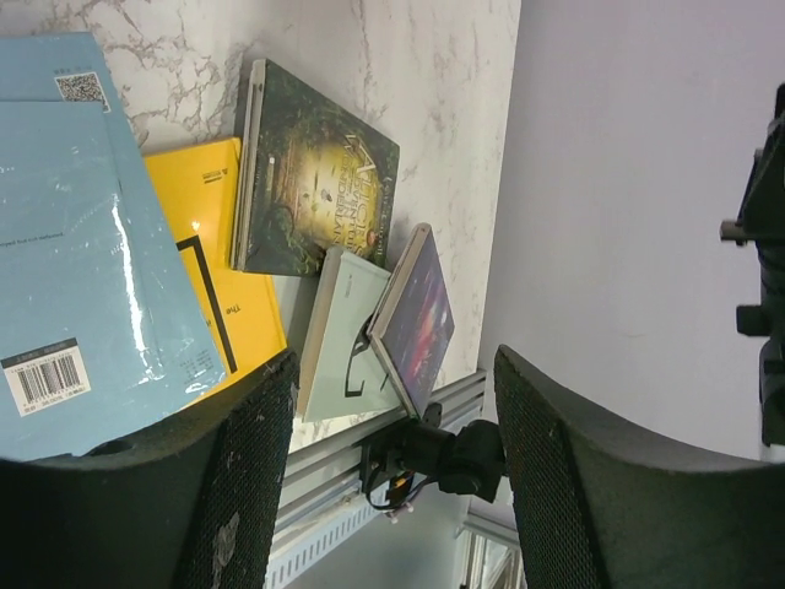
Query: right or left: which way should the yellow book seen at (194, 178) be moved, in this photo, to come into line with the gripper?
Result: Right.
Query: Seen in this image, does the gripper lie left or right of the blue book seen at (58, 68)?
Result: Right.
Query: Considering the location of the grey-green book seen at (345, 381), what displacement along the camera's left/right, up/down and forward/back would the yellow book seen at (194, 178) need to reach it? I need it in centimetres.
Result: 8 centimeters right; 16 centimeters down; 14 centimeters forward.
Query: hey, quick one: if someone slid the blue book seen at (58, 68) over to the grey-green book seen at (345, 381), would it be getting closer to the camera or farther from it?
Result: Farther.
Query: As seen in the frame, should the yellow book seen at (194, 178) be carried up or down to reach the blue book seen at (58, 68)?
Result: Up.
